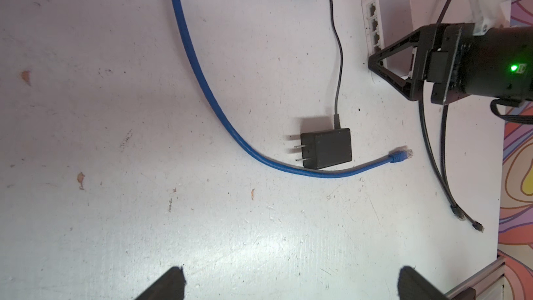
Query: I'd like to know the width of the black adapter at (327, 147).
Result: 3.4 cm
